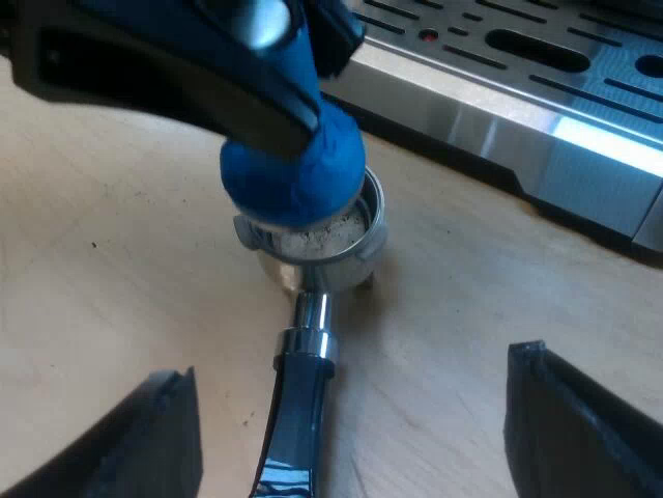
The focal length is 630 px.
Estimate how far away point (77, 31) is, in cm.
14.1
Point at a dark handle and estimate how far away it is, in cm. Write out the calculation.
Location: (286, 472)
Endpoints: (269, 424), (320, 431)
Apparent size = √((320 − 269)² + (431 − 424)²) = 51 px
Actual size ≈ 2.0 cm
Depth = focal length × actual size ÷ apparent size = 630 × 2.0 ÷ 51 = 24.7 cm
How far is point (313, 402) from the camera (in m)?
0.247
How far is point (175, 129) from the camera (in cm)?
39.5
